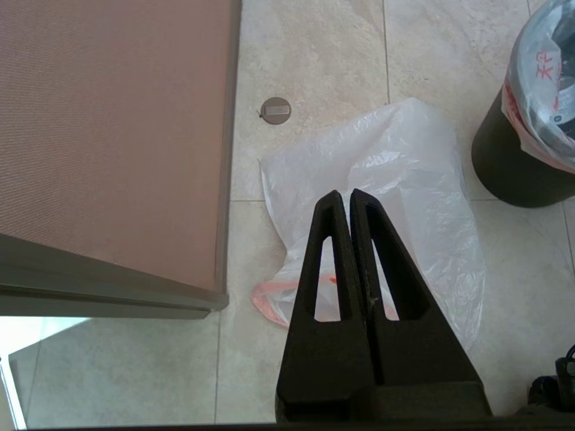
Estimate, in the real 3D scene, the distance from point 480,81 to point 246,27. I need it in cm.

About 50.0 cm.

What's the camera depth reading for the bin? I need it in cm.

About 59.7 cm.

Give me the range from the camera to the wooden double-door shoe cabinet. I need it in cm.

Not visible.

